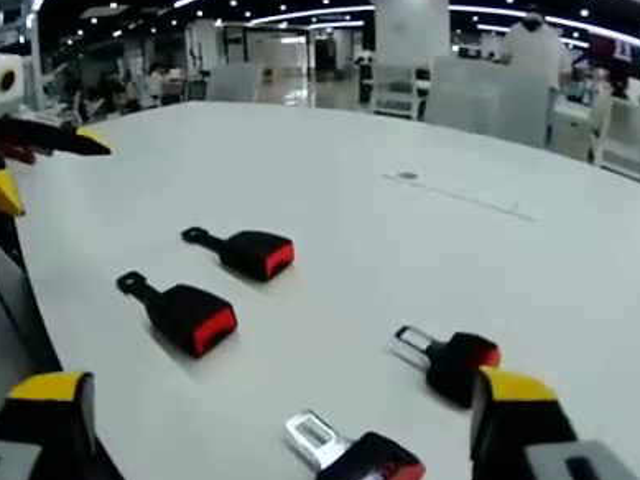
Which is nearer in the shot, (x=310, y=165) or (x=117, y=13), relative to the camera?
(x=310, y=165)

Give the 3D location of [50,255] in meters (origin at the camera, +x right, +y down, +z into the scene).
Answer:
(-0.361, 0.027, 0.365)

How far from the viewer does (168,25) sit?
539.5 centimetres

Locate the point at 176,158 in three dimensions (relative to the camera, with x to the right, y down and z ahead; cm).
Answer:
(-33.4, -19.2, 75.0)

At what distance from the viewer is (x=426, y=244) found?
0.419 metres

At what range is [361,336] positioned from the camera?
0.284 metres

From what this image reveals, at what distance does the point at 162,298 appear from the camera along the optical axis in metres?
0.275

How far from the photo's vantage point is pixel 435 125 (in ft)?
3.786

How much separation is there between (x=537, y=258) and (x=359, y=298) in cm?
25.5

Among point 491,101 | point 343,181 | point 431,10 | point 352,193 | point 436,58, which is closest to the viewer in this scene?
point 352,193

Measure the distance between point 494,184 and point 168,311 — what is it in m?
0.615

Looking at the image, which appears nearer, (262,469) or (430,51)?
(262,469)

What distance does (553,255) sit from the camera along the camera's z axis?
1.296 feet

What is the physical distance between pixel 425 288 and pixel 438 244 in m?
0.099

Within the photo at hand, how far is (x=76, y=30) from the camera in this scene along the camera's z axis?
14.627ft

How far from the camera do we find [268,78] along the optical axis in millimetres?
5905

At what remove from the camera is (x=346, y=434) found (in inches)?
7.94

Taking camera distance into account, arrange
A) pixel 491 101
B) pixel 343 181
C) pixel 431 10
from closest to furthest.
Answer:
pixel 343 181
pixel 491 101
pixel 431 10

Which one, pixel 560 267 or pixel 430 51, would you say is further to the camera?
pixel 430 51

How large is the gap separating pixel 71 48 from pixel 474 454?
7.443m

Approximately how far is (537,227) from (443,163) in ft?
1.029

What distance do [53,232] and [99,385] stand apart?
0.342 metres

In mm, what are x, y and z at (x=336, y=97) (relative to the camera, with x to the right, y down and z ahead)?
(328, -2379, 5495)
